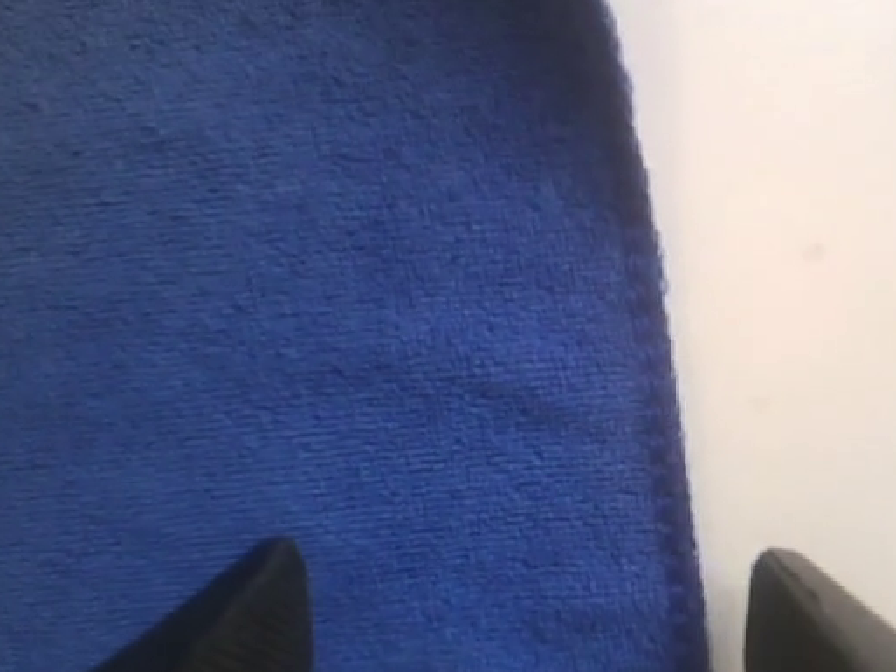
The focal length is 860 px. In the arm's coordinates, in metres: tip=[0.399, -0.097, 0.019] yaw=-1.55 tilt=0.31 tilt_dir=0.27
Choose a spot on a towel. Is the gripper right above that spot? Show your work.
Towel: at (318, 262)
Spot straight below the gripper: (528, 587)
Error right in the image ≈ -0.033 m
Error up in the image ≈ 0.050 m
Image right, in the arm's axes = (cos(yaw), sin(yaw)) = (cos(-1.55), sin(-1.55)) = (0.021, -1.000)
Image up, in the arm's axes = (-sin(yaw), cos(yaw)) = (1.000, 0.021)
Move = error right · image right + error up · image up = -0.033 · (0.021, -1.000) + 0.050 · (1.000, 0.021) = (0.049, 0.034) m
Target = tip + move = (0.399, -0.097) + (0.049, 0.034) = (0.448, -0.063) m
Length of the move = √(0.049² + 0.034²) = 0.060 m
Lined up (within 0.02 m)? 0.060 ≥ 0.02, so no
